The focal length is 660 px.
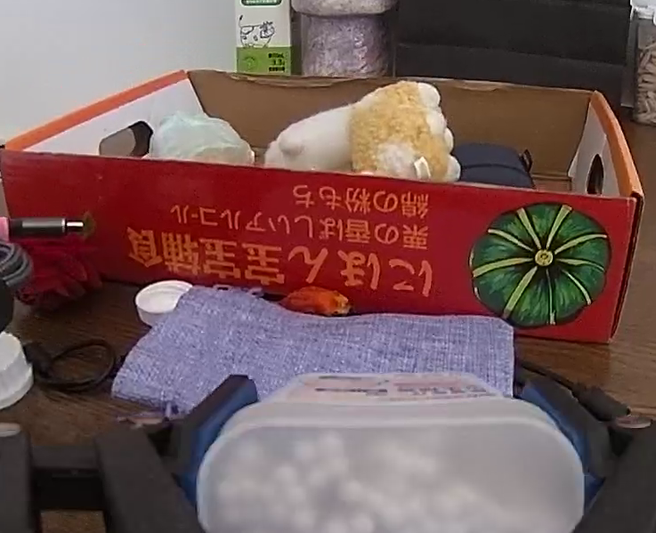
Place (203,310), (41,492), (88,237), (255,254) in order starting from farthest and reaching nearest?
(88,237) > (255,254) > (203,310) > (41,492)

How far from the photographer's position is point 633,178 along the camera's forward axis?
0.265m

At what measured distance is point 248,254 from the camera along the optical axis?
309mm

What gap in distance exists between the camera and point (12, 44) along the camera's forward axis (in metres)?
1.120

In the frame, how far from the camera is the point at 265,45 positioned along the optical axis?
797 millimetres

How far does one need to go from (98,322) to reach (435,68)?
515 mm

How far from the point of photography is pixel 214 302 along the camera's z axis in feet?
0.913

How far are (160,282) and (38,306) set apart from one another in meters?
0.069

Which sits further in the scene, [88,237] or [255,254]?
[88,237]

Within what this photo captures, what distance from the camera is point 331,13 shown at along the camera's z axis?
0.725 meters

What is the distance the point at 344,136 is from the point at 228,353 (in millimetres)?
200

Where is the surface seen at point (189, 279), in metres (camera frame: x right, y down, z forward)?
(-0.070, 0.007, 0.328)

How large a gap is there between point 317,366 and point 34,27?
1.103 meters

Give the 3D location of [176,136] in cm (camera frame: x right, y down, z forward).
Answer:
(-9.7, -8.2, 41.1)

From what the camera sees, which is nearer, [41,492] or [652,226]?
[41,492]

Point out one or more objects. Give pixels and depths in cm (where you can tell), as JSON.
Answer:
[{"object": "box", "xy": [300, 238], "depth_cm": 29.7}, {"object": "thin black cord", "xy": [68, 364]}, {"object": "purple cloth pouch", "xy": [319, 354], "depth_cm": 24.9}]

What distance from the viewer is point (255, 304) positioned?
0.284 meters

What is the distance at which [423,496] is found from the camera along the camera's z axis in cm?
9.1
